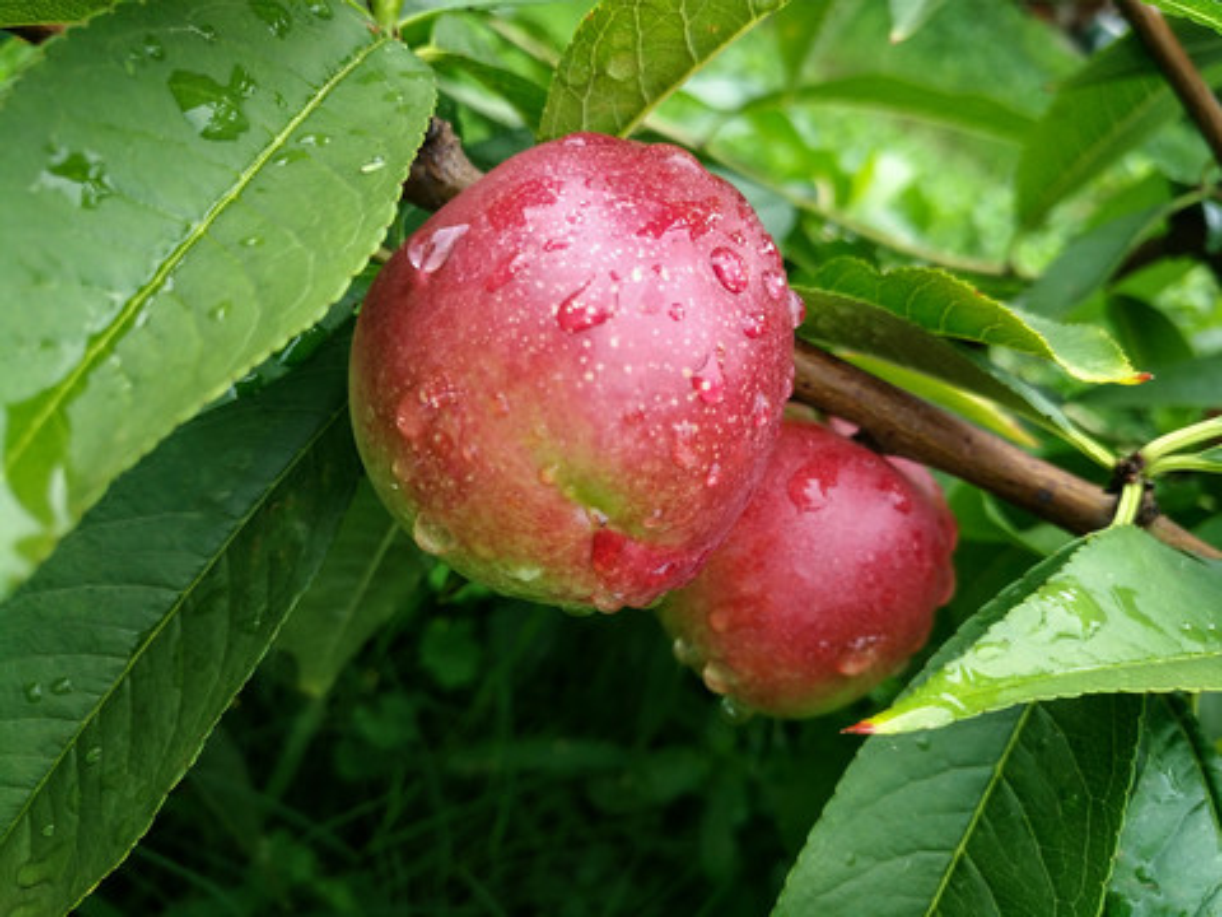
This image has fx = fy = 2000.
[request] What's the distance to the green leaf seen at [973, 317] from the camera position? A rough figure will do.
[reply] 29 centimeters.
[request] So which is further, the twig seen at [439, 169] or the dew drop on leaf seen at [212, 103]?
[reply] The twig is deeper.
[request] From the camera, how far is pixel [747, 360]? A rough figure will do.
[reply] I'd estimate 26 centimeters.
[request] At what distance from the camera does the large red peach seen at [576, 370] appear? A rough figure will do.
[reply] Looks like 25 centimeters.
